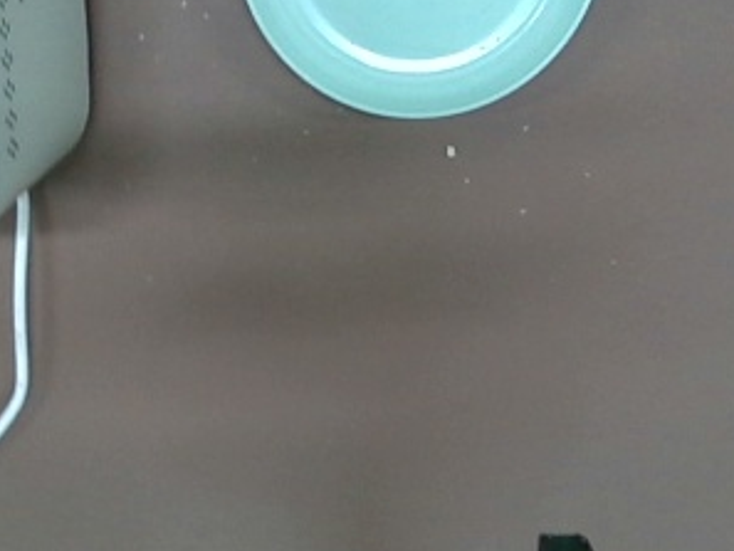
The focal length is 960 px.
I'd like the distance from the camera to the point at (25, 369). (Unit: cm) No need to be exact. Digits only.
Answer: 61
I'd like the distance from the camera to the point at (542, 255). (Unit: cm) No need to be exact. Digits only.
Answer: 60
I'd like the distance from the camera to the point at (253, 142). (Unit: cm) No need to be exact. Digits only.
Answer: 57
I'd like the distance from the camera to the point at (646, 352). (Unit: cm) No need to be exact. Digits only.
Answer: 62
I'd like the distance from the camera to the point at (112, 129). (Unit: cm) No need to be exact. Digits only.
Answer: 56
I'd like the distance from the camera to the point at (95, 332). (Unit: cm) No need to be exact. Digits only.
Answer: 61
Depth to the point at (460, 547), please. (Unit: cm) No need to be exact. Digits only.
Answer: 67
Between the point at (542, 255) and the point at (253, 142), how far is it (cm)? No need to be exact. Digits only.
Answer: 19
